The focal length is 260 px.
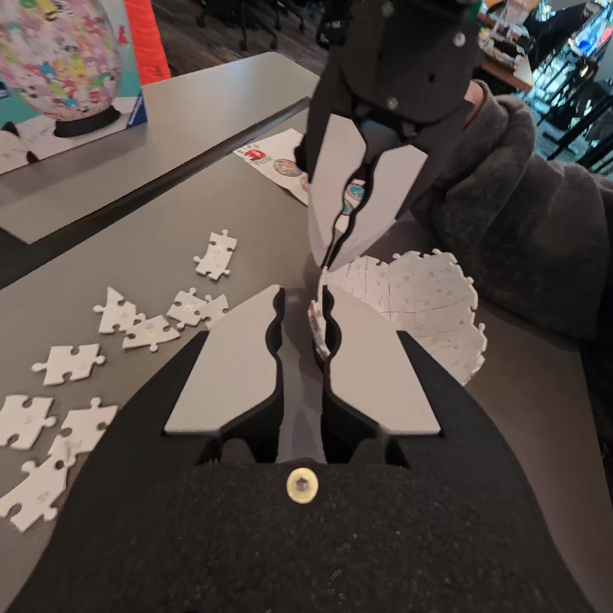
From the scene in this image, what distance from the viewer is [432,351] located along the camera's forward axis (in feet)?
0.766

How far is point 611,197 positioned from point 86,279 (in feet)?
1.869

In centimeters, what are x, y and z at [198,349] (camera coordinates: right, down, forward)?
(-3.6, 1.4, 8.6)

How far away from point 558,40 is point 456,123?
414.4 centimetres

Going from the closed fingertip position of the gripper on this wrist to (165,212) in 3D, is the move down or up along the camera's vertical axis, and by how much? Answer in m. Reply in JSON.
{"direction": "up", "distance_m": 0.094}

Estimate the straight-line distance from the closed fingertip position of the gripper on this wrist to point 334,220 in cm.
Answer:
5.9

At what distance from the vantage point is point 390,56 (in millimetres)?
140

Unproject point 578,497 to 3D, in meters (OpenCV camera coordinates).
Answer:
(0.268, 0.188, 0.253)

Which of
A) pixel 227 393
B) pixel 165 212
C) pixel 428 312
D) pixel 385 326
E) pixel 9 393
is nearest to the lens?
pixel 227 393

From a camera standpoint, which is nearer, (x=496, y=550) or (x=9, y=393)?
(x=496, y=550)

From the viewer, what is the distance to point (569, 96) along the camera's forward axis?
358.1cm

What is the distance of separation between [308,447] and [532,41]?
7.994 ft

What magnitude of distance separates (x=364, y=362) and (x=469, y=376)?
0.125 meters

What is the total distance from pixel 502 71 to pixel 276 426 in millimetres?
1785

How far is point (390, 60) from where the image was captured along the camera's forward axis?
14.1cm

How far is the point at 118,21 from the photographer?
265mm

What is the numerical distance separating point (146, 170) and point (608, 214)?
1.819 ft

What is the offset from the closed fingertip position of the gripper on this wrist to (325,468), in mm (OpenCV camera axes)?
(5, 42, -92)

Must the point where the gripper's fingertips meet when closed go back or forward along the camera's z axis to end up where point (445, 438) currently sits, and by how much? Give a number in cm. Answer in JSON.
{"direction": "back", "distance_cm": 8.2}

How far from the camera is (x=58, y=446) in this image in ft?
0.534

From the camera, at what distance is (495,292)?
34.3 cm

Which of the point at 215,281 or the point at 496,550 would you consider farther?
the point at 215,281

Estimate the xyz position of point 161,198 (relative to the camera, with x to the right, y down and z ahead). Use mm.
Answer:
(-164, -123, 292)

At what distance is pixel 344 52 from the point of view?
0.141 meters

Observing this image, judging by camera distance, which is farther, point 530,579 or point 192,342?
point 192,342

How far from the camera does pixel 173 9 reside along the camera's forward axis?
7.278 feet

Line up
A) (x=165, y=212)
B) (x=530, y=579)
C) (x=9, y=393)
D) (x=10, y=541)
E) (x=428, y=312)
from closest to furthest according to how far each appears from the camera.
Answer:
(x=530, y=579) → (x=10, y=541) → (x=9, y=393) → (x=428, y=312) → (x=165, y=212)
